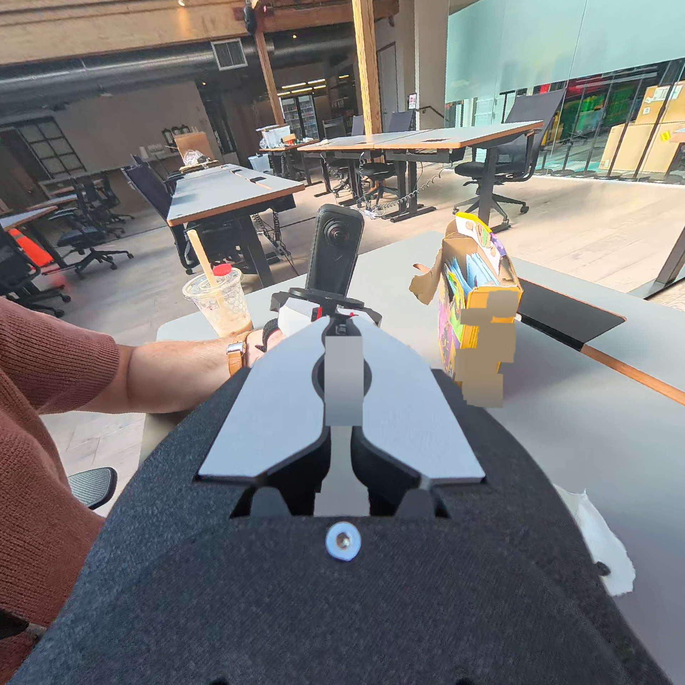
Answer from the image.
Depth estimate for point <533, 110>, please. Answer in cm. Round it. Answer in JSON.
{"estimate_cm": 251}

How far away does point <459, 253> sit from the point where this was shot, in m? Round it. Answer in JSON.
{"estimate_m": 0.36}

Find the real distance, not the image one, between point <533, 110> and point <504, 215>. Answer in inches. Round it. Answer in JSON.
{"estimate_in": 37}

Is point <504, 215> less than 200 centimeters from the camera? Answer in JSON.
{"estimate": false}

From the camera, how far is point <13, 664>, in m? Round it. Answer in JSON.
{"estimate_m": 0.20}

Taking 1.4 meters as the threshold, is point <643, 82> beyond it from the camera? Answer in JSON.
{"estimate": true}

